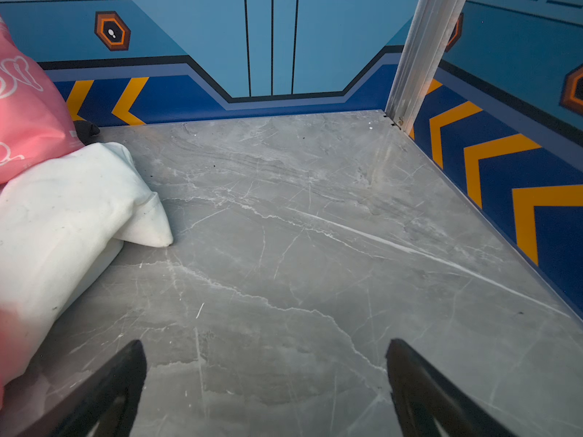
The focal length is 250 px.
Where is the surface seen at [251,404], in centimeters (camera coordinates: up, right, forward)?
(-10.6, -2.5, 15.0)

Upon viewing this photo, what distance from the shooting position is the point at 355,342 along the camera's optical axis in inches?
7.08

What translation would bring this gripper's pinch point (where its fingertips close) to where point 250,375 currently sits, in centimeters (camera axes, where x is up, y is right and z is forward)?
(-4.7, -1.6, 6.5)

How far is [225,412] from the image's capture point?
5.75 inches

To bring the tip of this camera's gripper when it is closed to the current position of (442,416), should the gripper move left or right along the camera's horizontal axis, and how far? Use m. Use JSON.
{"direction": "right", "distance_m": 0.051}

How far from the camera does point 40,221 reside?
15.1 centimetres

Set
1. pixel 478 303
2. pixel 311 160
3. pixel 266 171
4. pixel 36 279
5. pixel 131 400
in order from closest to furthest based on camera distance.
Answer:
pixel 131 400, pixel 36 279, pixel 478 303, pixel 266 171, pixel 311 160

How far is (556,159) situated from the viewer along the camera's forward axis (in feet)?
0.89

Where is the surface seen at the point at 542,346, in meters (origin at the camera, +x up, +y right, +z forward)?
(-0.083, 0.172, 0.192)

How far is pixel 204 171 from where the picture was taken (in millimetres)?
293

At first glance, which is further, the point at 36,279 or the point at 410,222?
the point at 410,222

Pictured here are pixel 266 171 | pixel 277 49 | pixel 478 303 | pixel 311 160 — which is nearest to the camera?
pixel 478 303

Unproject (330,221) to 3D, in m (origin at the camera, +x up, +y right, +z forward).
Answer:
(-0.003, 0.037, 0.254)

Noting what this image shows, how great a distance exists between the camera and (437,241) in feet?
0.81

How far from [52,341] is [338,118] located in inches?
16.28

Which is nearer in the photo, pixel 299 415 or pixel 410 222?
pixel 299 415

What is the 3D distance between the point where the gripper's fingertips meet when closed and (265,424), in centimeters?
8.2

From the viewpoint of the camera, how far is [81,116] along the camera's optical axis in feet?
1.21

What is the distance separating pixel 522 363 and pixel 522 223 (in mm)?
184

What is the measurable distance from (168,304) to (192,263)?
0.04m

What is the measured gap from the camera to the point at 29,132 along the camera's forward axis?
0.599 feet

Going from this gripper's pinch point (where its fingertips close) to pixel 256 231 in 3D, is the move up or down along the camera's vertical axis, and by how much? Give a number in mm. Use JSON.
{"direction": "up", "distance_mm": 36}

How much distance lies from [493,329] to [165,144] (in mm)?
392

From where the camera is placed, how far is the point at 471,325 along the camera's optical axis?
0.646 ft

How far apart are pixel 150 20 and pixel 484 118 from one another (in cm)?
45.7

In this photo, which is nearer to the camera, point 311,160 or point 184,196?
point 184,196

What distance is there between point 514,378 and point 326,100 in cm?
40.4
